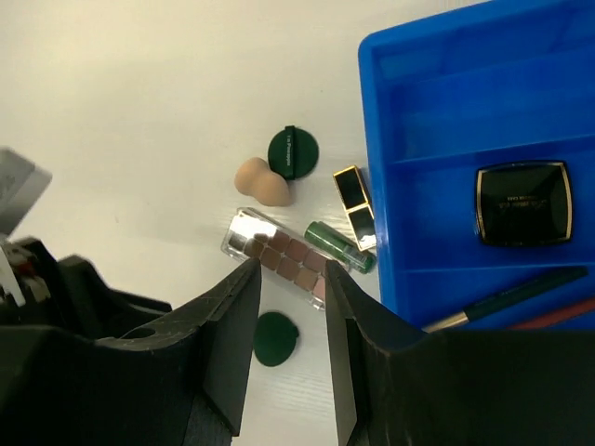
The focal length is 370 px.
- Measure the sideways offset of the dark pencil @ (507,297) from the jaws. I need it in centimeters.
= right by 16.4
- In a straight line, how far is the dark square compact @ (522,203) from the fingertips, in centimeters? Digits only.
= 21.6
- Suppose you drive the end effector forward by 9.4 cm. Would you still come up short of the pink pencil @ (558,316)? Write 1 for yes and 0 for no.
= 0
- Tell me the gap between the fingertips and the peach sponge @ (263,181). I need it in centimeters. Digits only.
= 20.4
- What is the depth value of the dark pencil @ (507,297), in centimeters? Digits only.
= 28.6
